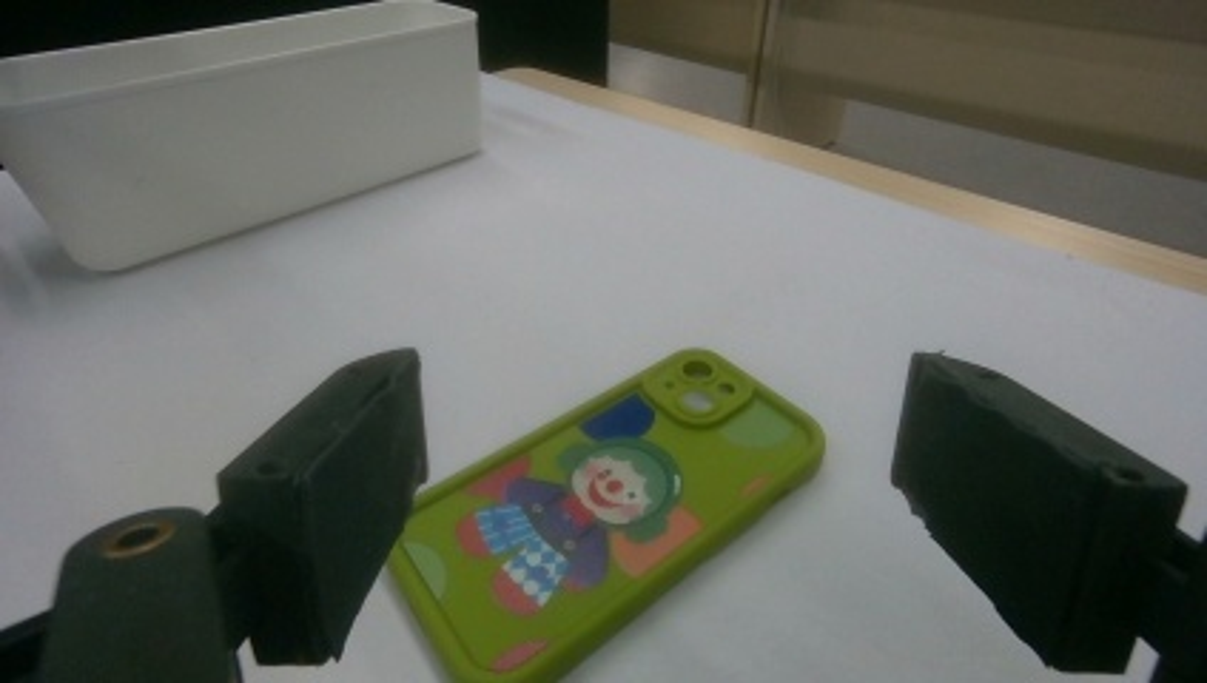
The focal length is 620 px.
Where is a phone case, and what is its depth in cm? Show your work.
Position in the image: (547, 542)
Endpoints: (421, 625), (798, 407)
Size in the image = √((798 − 421)² + (625 − 407)²) = 435 px
Actual size ≈ 15.2 cm
Depth = focal length × actual size / size in the image = 620 × 15.2 / 435 = 21.7 cm
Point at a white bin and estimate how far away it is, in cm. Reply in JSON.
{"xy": [183, 135], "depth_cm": 32.9}
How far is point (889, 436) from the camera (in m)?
0.246
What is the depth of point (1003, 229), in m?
0.416
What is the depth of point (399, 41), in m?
0.383
